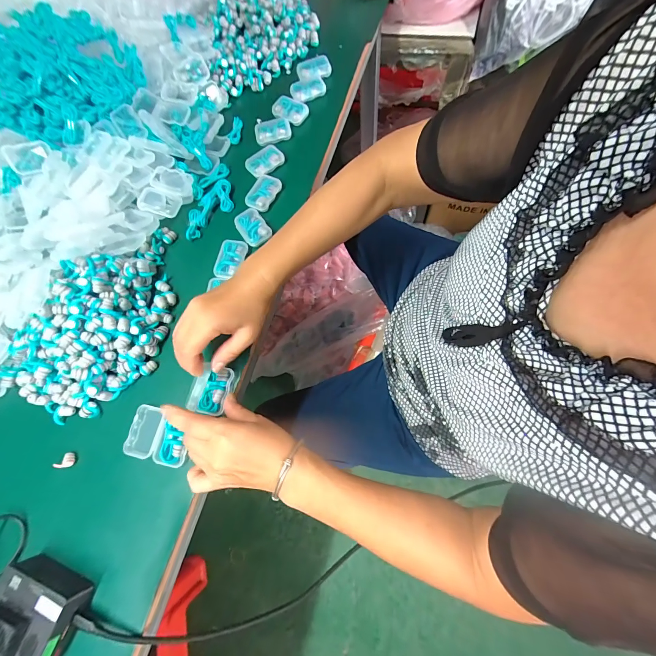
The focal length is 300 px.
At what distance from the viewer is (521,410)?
0.236 m

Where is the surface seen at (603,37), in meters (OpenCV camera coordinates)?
(0.159, -0.168, 0.175)

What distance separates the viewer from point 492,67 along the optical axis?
2.181ft

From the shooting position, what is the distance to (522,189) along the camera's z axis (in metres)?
0.231

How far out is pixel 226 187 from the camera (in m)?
0.453

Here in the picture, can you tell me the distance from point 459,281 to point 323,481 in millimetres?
246

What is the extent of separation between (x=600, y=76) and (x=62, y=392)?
56.7 centimetres

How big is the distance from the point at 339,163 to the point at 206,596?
1734 mm

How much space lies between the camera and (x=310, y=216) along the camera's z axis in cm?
33.1

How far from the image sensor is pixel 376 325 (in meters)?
0.610

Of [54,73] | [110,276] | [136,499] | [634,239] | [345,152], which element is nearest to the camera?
[634,239]

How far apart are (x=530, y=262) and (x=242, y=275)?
264 millimetres

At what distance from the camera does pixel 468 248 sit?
1.040 ft

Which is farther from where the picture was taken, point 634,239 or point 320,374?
point 320,374

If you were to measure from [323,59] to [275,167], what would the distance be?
23.5 cm

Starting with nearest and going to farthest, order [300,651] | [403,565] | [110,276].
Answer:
[403,565], [110,276], [300,651]

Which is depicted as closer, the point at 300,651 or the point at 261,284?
the point at 261,284

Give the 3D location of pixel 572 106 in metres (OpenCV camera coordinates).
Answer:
(0.156, -0.141, 0.193)

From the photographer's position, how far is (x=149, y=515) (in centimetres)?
32.8

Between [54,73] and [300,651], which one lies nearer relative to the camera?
[54,73]

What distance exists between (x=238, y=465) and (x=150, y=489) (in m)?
0.133

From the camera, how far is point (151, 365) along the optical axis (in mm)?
378

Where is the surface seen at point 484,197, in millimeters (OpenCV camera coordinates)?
(148, -123, 287)
